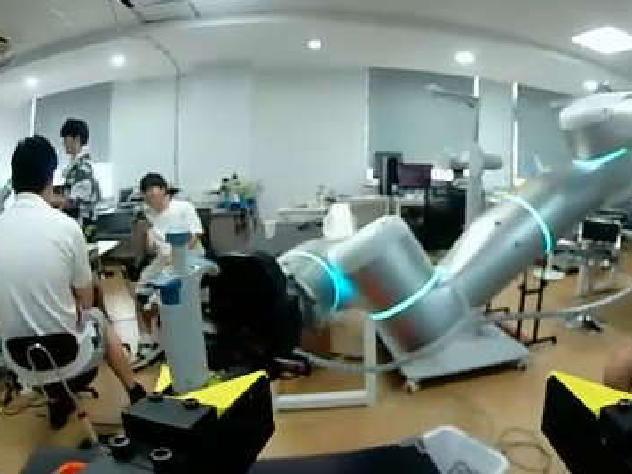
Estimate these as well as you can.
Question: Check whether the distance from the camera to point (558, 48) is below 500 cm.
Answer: yes

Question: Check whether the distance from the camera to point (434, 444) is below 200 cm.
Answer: yes

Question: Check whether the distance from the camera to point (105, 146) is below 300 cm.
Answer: no

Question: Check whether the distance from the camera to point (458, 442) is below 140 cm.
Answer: yes

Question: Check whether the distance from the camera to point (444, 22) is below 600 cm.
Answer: yes

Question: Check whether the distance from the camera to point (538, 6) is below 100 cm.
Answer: no

